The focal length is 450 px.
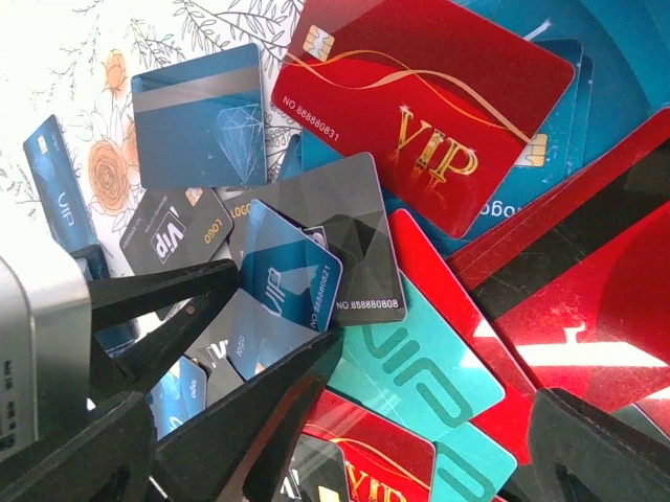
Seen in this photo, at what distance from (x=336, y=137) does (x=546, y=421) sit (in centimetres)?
10.4

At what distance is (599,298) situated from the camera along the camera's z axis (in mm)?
114

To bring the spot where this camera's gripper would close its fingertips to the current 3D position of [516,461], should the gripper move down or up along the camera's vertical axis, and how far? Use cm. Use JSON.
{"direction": "down", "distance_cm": 3.0}

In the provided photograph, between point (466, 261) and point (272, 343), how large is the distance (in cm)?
9.4

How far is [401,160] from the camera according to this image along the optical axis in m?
0.139

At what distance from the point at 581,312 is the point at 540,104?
55mm

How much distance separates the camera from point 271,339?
190 mm

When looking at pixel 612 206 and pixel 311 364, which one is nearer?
pixel 612 206

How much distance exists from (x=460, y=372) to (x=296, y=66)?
0.115 meters

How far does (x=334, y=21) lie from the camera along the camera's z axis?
142mm

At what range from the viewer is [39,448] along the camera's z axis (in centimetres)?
6.8

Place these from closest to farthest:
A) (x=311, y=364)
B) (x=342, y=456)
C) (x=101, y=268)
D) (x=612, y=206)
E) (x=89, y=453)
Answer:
(x=89, y=453), (x=612, y=206), (x=311, y=364), (x=342, y=456), (x=101, y=268)

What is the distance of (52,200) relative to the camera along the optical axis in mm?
289

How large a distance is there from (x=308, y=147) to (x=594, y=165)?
8.9cm

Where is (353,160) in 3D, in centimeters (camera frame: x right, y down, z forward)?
(0.6, -2.9, 14.5)

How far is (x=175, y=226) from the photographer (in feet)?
0.716

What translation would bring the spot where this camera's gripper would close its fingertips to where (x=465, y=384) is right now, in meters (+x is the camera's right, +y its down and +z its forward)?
(0.038, 0.007, 0.044)

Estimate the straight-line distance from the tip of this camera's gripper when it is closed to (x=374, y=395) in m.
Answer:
0.072

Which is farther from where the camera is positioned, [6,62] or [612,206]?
[6,62]

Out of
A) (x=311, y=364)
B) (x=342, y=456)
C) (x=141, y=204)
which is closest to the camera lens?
(x=311, y=364)

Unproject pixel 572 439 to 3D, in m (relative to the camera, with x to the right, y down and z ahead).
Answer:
(0.043, 0.035, 0.081)

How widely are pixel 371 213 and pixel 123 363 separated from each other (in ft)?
0.385

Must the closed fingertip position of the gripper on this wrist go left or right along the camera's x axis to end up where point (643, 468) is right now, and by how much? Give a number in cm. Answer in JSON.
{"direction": "right", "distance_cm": 4.1}

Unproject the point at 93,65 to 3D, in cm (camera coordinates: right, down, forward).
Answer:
(-12.6, -9.7, 23.3)

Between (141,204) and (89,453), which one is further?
(141,204)

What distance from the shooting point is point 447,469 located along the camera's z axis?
0.152 metres

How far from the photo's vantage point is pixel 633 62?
10.3 centimetres
